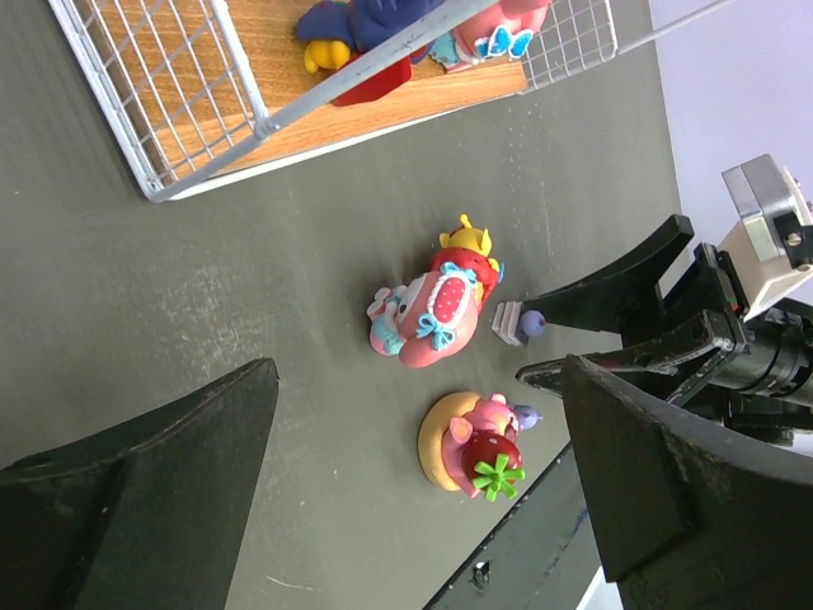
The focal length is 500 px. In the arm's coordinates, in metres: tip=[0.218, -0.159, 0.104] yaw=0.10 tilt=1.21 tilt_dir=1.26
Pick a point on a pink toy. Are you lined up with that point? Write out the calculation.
Pink toy: at (424, 320)
Spot straight below the gripper: (262, 374)
Gap right in the image ≈ 0.053 m
Gap up in the image ≈ 0.024 m
Image right, in the arm's axes = (cos(yaw), sin(yaw)) = (cos(0.10), sin(0.10)) = (0.995, 0.100)
Image up, in the arm's axes = (-sin(yaw), cos(yaw)) = (-0.100, 0.995)
Move = gap right * image right + gap up * image up = 0.053 * (0.995, 0.100) + 0.024 * (-0.100, 0.995) = (0.050, 0.029) m
New position = tip + move = (0.218, -0.159) + (0.050, 0.029) = (0.268, -0.130) m
Length of the move = sqrt(0.050^2 + 0.029^2) = 0.058 m
Lined up (within 0.02 m)? 0.058 >= 0.02, so no
